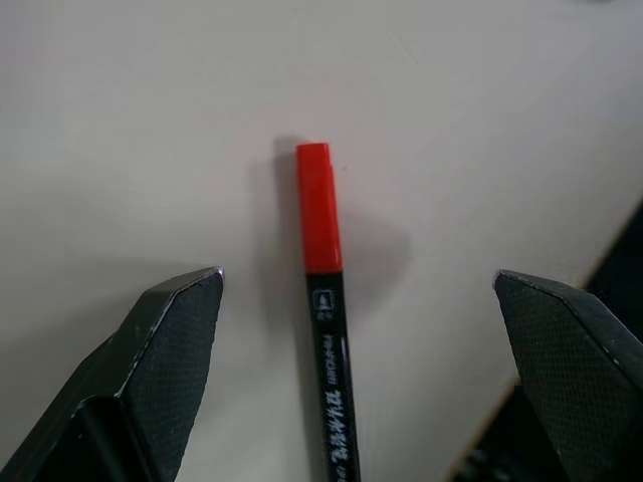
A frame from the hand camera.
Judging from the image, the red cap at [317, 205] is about 4 cm long.
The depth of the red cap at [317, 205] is 11 cm.
